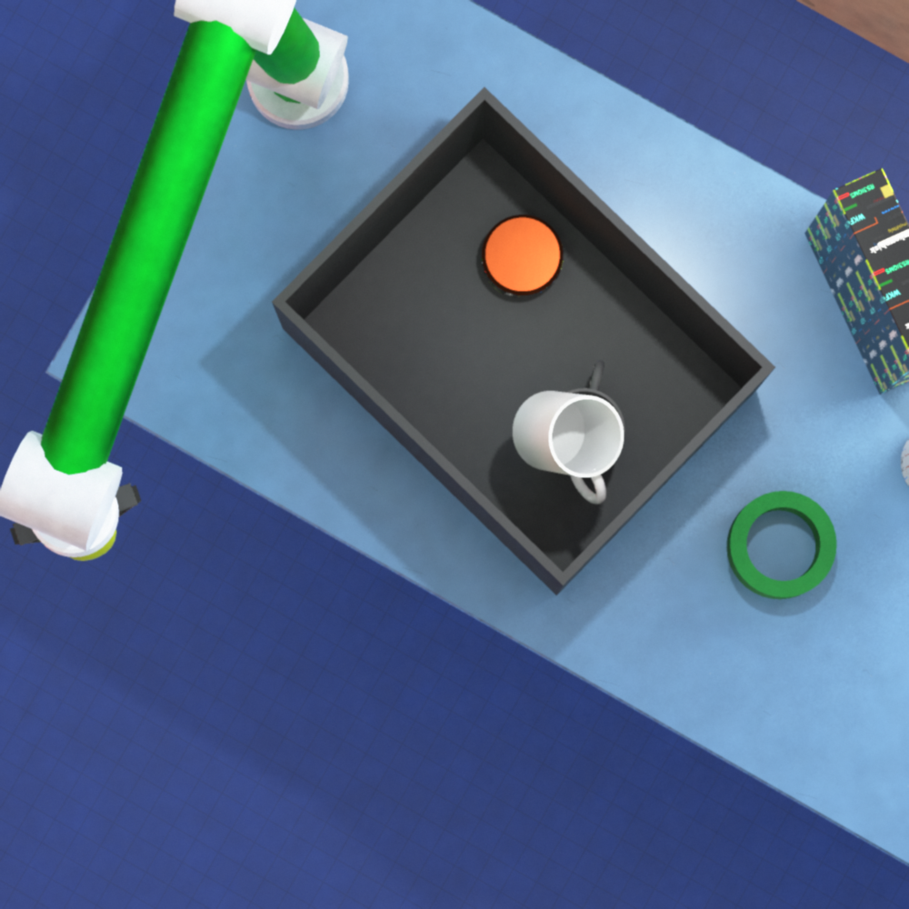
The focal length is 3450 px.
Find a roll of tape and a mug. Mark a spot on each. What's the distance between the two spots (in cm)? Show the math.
Roll of tape: at (809, 516), depth ≈ 354.8 cm
Mug: at (570, 437), depth ≈ 348.5 cm
Offset in the image plane ≈ 26.1 cm
Depth offset = 354.8 - 348.5 = 6.3 cm
Total distance = √(offset in the image plane² + depth offset²) = √(26.1² + 6.3²) = 26.8 cm
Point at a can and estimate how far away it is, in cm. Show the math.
Position in the image: (522, 256)
Opposite edges: (522, 214), (522, 298)
Apparent span = 298 - 214 = 84 px
True span ≈ 8.7 cm
Distance from the camera = focal length × true span / apparent span = 3450 × 8.7 / 84 = 357.3 cm
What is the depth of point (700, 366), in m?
3.607
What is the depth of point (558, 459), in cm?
348.2
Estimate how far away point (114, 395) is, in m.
3.045
